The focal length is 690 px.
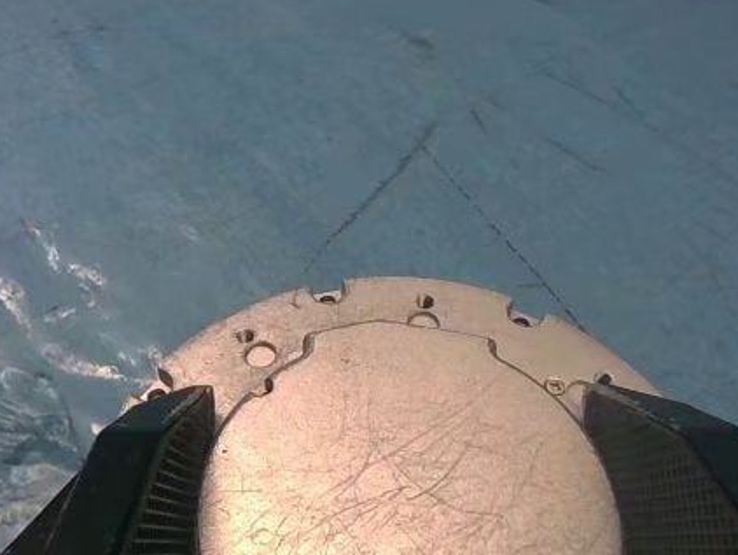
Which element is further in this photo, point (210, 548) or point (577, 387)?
point (577, 387)

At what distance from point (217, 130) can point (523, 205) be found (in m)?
0.090

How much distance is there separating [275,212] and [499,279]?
0.199 feet

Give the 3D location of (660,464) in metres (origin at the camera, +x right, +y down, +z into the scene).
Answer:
(0.036, 0.023, 0.086)

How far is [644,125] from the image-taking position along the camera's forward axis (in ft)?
0.780

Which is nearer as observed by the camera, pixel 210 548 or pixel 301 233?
pixel 210 548

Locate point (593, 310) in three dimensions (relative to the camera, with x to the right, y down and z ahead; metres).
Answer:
(0.056, 0.009, 0.178)

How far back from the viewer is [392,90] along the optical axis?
0.744 ft

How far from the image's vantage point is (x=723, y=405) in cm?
16.3

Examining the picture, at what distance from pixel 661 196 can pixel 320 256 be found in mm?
108

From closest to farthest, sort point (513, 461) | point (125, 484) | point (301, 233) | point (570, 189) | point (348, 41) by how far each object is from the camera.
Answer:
1. point (125, 484)
2. point (513, 461)
3. point (301, 233)
4. point (570, 189)
5. point (348, 41)

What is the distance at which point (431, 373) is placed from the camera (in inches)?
4.14

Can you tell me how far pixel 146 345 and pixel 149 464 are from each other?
3.03 inches

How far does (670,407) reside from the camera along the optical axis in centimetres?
9.4

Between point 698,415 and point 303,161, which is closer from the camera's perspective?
point 698,415

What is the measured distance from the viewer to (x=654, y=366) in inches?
6.61

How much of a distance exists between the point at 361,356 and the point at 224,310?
2.40 inches

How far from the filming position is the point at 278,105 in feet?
0.697

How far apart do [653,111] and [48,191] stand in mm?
194

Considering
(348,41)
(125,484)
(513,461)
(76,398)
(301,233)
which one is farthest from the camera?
(348,41)

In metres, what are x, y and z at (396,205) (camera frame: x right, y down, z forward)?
(0.007, -0.019, 0.192)

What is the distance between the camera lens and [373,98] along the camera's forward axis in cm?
22.2

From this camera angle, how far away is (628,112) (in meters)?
0.241
